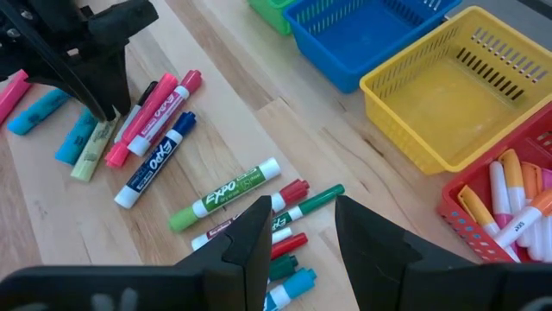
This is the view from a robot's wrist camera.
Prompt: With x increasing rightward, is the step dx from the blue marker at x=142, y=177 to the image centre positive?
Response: Yes

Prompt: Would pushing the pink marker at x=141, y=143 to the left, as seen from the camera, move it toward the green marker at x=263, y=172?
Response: No

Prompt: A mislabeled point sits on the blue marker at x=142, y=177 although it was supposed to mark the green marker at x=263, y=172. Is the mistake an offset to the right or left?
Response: Left

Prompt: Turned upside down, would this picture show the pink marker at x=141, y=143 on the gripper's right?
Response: Yes

